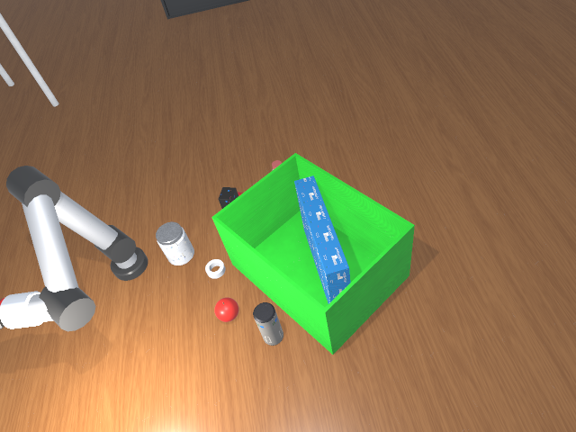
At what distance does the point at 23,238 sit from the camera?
1.520m

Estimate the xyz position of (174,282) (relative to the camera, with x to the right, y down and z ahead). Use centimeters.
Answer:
(-33.1, 19.2, 131.3)

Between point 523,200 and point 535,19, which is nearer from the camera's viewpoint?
point 523,200

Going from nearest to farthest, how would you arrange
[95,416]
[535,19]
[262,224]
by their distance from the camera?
[95,416], [262,224], [535,19]

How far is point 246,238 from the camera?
1289 millimetres

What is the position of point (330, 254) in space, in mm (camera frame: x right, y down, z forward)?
(97, 87, 1030)

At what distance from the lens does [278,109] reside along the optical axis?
1761mm

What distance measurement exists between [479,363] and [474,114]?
898 mm

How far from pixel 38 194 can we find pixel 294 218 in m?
0.698

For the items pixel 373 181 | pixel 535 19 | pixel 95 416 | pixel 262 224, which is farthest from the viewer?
pixel 535 19

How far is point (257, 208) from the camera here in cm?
125.5

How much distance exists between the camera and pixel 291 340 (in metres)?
1.144

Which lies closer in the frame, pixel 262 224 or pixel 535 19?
pixel 262 224

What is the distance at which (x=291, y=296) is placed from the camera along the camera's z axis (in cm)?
105.7

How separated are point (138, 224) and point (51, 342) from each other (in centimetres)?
42.9

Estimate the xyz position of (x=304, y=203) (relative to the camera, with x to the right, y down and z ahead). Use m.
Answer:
(0.042, -0.031, 1.139)

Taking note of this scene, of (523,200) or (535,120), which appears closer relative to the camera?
(523,200)

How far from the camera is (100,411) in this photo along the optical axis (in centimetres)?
110.1

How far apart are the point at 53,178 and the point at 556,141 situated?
1756mm

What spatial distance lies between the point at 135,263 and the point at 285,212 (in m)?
0.469

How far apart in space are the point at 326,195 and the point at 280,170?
0.147 m

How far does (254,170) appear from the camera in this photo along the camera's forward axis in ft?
5.122

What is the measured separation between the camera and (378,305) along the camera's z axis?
3.790 ft
